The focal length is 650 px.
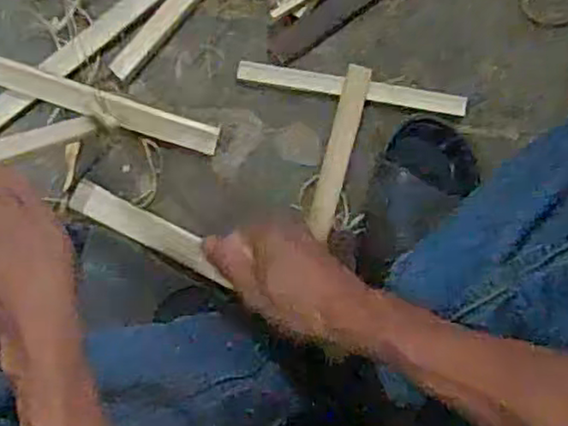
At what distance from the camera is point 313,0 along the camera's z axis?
2.024ft

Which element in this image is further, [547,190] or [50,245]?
[547,190]

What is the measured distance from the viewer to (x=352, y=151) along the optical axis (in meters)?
0.624

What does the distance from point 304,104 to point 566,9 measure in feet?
0.900

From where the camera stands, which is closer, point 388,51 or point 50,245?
point 50,245

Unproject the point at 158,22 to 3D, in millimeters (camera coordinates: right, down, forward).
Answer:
(-121, -184, 617)

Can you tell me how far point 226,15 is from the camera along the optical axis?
0.619 meters

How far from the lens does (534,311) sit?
0.435 m

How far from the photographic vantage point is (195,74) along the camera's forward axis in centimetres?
62.1

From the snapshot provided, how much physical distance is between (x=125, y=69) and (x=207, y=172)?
127mm

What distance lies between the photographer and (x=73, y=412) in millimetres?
353

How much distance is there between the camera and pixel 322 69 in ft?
2.044

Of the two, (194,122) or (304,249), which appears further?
(194,122)

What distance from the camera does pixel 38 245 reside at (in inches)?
14.93

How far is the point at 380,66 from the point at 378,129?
0.209ft

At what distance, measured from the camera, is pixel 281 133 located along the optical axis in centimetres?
62.9

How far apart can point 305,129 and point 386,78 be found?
0.095 meters

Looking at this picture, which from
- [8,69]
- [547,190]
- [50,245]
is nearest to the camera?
[50,245]

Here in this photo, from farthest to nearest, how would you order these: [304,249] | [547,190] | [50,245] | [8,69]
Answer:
[8,69], [304,249], [547,190], [50,245]

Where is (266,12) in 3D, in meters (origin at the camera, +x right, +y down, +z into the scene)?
(-0.016, -0.195, 0.619)

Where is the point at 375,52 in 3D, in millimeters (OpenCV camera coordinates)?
(90, -157, 626)

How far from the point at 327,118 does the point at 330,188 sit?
0.219 ft

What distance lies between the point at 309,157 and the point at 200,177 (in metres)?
0.107
